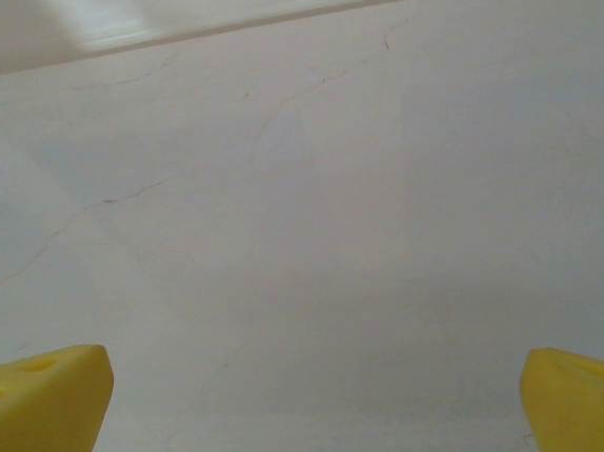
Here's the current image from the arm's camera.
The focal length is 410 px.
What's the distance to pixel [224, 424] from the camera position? about 18.3 centimetres
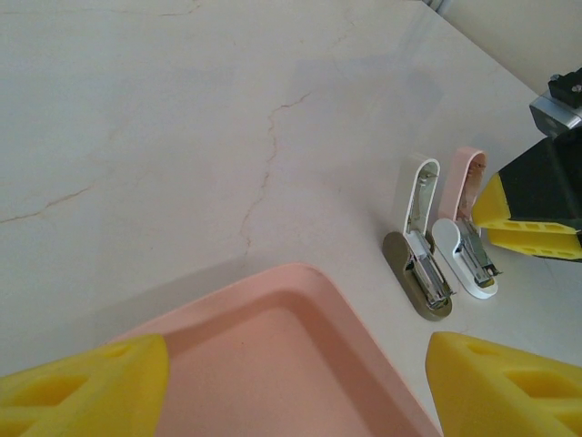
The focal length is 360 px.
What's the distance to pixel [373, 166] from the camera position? about 32.6 centimetres
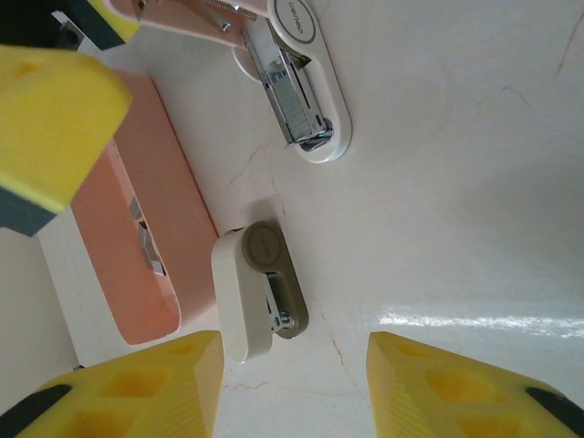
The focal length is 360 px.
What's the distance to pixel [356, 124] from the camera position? about 14.4 centimetres
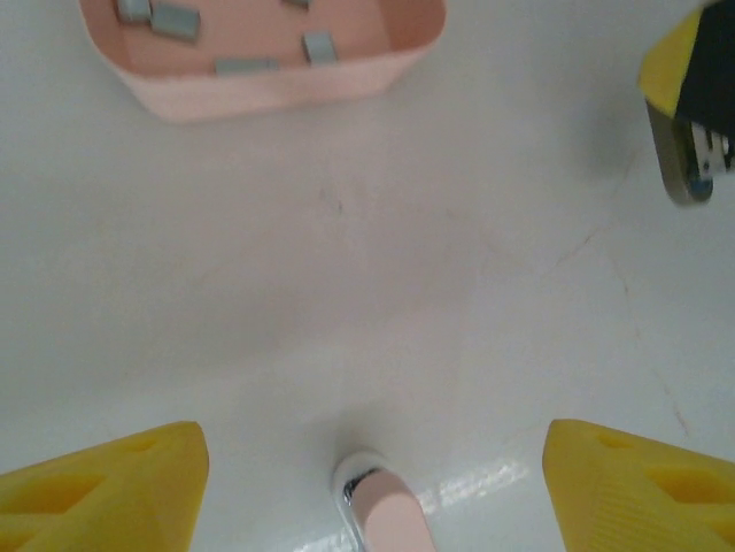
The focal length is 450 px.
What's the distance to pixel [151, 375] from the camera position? about 17.3 centimetres
